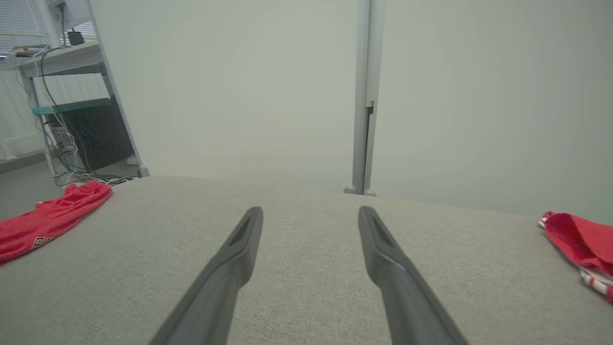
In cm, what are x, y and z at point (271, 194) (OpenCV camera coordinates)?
(-6.6, 0.4, 45.3)

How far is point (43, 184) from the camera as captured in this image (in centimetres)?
159.6

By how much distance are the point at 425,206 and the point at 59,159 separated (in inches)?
91.62

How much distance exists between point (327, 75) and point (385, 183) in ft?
1.182

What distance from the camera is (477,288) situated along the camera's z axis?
0.226 meters

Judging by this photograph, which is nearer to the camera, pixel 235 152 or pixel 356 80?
pixel 356 80

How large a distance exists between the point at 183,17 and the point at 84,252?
770mm

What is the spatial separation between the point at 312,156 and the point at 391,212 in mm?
451

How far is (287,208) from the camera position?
39.1 cm

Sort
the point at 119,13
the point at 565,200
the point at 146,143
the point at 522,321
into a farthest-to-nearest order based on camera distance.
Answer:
the point at 146,143 → the point at 119,13 → the point at 565,200 → the point at 522,321

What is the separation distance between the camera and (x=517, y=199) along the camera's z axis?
603mm

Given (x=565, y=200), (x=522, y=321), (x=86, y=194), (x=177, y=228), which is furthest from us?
(x=565, y=200)

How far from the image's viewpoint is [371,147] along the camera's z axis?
0.694 metres

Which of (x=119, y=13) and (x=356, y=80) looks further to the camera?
(x=119, y=13)

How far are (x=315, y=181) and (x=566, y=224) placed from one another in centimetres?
62.0

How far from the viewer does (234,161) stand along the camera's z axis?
903 mm

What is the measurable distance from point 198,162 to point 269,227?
762 millimetres

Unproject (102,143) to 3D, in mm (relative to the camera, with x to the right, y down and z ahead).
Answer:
(-1587, -375, 1792)

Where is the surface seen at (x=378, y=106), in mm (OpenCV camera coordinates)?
(197, -233, 637)

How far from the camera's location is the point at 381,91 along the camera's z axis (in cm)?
62.1

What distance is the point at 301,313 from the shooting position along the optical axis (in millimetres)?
211

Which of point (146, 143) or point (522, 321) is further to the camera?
point (146, 143)

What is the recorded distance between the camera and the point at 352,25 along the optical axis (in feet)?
1.938
